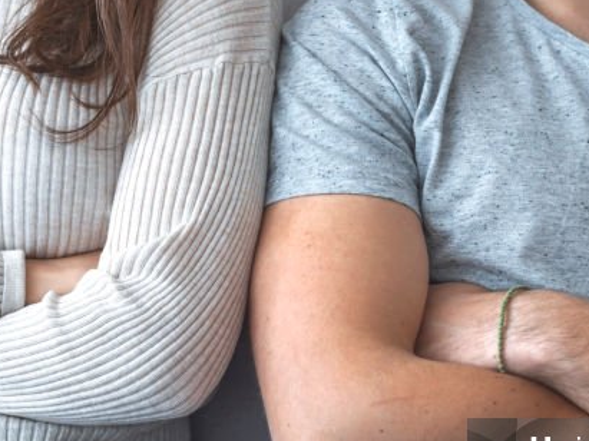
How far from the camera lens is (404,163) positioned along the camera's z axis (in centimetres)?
142

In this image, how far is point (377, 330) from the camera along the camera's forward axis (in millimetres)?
1300

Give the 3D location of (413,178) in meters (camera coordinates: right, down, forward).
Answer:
(0.12, -0.04, 1.43)

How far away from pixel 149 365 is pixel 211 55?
1.11ft

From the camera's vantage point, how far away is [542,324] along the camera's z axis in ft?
4.24

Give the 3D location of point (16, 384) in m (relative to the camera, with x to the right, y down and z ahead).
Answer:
(-0.27, 0.16, 1.38)

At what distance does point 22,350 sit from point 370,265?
35 cm

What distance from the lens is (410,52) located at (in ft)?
4.79

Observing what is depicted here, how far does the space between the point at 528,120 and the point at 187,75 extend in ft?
1.16

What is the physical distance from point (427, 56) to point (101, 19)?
1.13 ft

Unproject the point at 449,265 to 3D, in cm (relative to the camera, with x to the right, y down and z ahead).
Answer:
(16, 5, 143)

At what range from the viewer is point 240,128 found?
57.1 inches

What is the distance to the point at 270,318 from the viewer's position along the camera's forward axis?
1.37 m

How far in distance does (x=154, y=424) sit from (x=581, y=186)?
1.67ft

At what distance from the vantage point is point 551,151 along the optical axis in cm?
143

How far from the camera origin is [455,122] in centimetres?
145

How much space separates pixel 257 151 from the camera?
57.4 inches

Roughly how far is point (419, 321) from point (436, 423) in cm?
15
